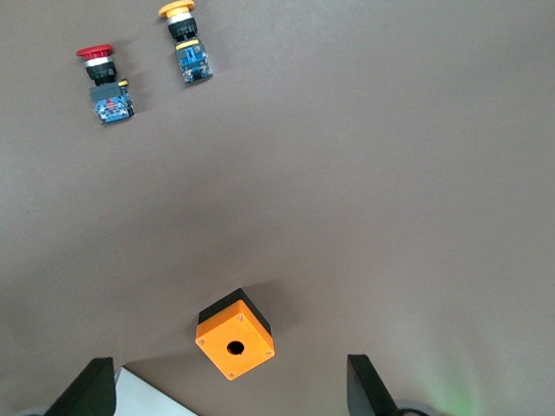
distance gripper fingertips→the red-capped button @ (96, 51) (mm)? 368
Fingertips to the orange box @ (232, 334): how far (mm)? 337
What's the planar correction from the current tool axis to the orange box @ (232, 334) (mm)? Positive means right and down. (-17, 120)
